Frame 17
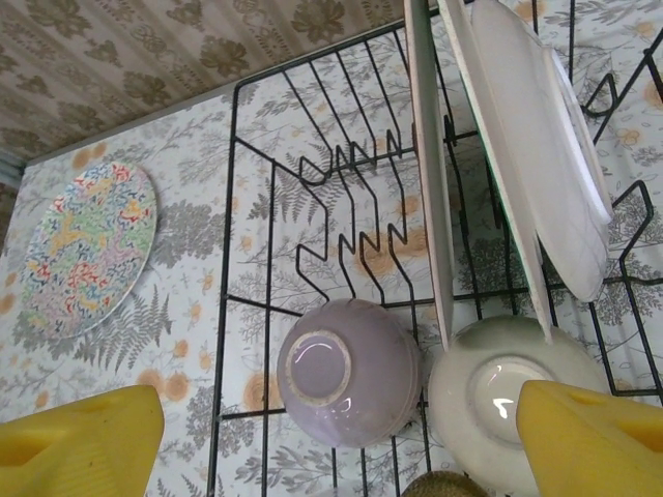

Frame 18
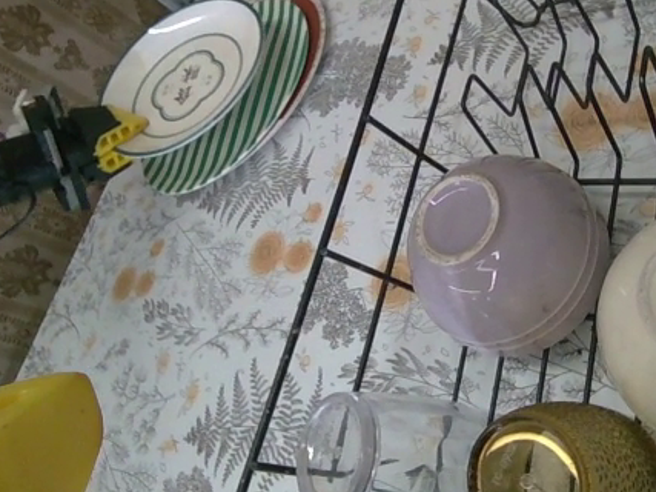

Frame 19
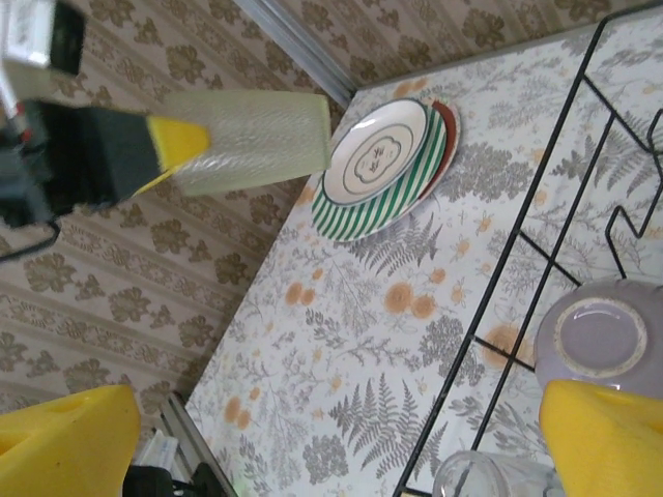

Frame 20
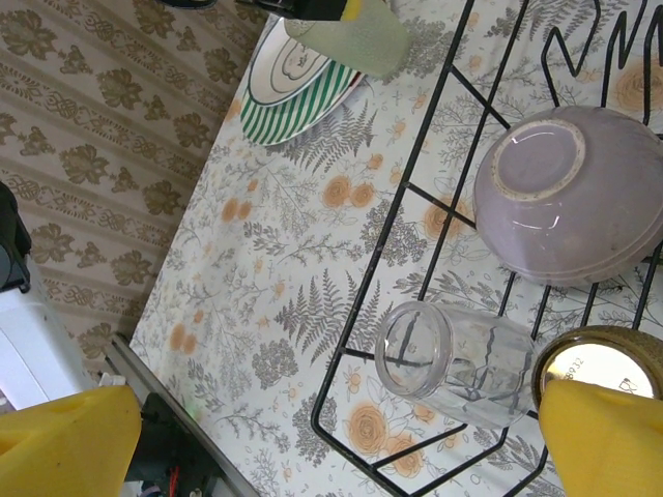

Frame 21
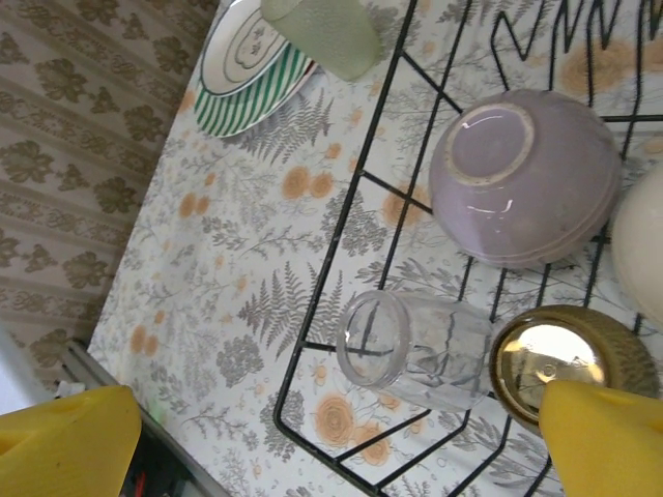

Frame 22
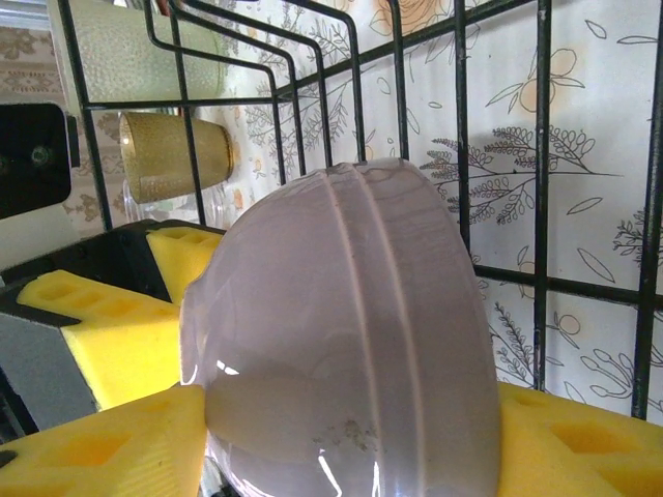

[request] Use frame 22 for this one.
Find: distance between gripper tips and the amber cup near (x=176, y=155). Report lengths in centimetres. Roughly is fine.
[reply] Estimated at 27cm.
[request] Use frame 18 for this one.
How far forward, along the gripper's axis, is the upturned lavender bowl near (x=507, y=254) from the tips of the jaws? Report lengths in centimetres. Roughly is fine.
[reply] It's 18cm.
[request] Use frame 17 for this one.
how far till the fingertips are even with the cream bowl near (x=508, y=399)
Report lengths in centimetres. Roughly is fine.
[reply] 10cm more.
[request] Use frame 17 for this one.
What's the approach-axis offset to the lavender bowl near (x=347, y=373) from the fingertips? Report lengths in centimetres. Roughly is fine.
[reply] 14cm forward.
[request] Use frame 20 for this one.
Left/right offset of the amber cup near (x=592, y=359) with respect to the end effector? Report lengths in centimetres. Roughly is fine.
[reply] 11cm right to line up with the amber cup near (x=592, y=359).
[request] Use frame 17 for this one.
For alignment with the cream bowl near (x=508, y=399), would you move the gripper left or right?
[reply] I'd say right.
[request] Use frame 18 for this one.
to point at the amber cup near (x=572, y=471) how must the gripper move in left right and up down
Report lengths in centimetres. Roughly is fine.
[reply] Move 6cm right and 11cm down.
